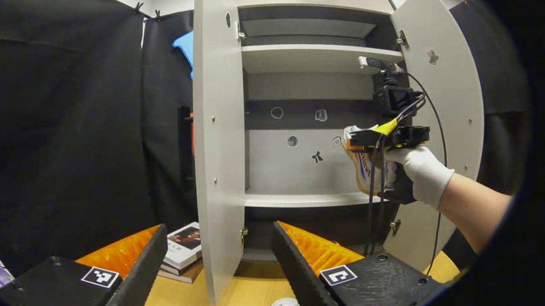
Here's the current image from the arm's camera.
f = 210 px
Can you tell how much farther the camera is from the point at (146, 175) than from the point at (90, 43) in cm?
Answer:
40.3
Which is nearer in depth, the point at (343, 157) or the point at (249, 21)?
Answer:
point at (249, 21)
The point at (251, 279) — depth in cm?
Answer:
53.5
The point at (343, 183) nearer to the lens than the cabinet located at (310, 57)? Yes or no?
Answer:
No
Please verify whether the lens is less than 30 centimetres from the point at (195, 246). Yes or no?
Answer:
No
